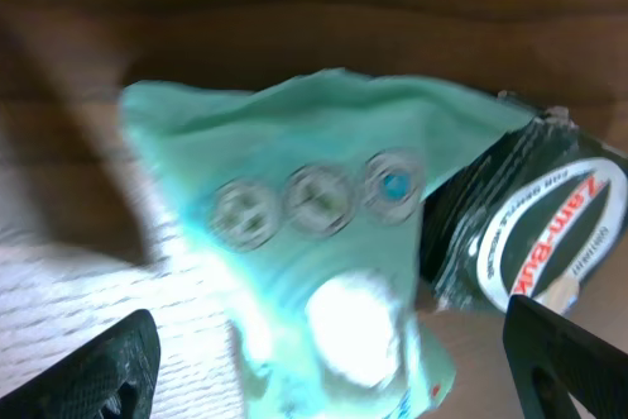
(1) Pick left or right: where is the green packet at x=528, y=217 relative to the gripper in the picture?
A. left B. right
Solution: B. right
(2) Quick one: down or up in the image to get the gripper clear of the teal packet at x=297, y=166?
A. down B. up
Solution: A. down
(3) Given the green packet at x=528, y=217, is the teal packet at x=297, y=166 left or right of it in the image?
A. left B. right
Solution: A. left
(4) In the camera frame, which vertical direction should the end effector take to move away from the green packet at x=528, y=217: up or down?
A. up B. down
Solution: B. down
